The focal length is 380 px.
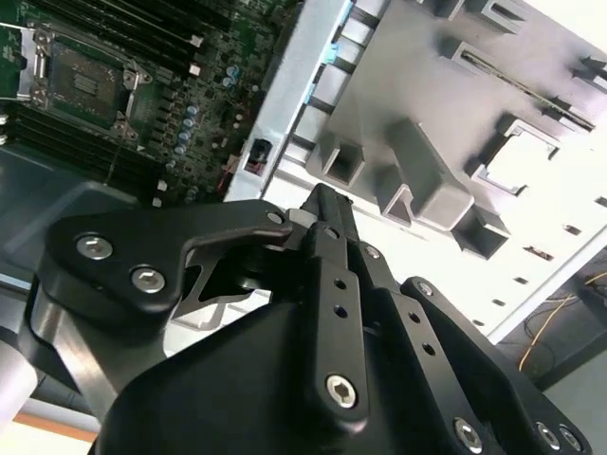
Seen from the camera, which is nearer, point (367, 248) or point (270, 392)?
point (270, 392)

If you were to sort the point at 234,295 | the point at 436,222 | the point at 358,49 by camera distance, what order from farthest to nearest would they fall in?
the point at 358,49 > the point at 436,222 > the point at 234,295

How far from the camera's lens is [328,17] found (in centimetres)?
15.7

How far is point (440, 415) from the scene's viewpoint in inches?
2.59

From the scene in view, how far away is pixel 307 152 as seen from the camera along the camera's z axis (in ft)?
1.205

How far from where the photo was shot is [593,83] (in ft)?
1.000

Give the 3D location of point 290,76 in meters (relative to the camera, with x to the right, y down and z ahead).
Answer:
(-0.005, -0.068, 0.170)

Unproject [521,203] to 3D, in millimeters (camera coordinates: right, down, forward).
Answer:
(224, -23, 381)

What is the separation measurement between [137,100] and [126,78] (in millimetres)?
20

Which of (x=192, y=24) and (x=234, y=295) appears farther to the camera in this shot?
(x=192, y=24)

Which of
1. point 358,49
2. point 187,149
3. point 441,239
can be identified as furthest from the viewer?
point 441,239

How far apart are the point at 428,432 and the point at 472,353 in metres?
0.039

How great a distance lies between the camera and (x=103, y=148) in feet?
1.157

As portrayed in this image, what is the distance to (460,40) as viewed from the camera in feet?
0.996

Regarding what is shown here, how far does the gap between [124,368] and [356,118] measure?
31.3 centimetres

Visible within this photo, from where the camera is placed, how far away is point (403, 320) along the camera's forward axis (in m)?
0.089

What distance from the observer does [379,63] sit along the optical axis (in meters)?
0.316

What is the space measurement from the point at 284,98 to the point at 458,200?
0.408ft

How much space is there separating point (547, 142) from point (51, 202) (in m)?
0.445

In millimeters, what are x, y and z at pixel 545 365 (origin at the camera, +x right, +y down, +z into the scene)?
(1139, 654, 1734)

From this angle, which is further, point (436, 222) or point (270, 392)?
point (436, 222)

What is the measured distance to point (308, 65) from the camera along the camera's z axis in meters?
0.168

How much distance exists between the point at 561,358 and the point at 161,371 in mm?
2129
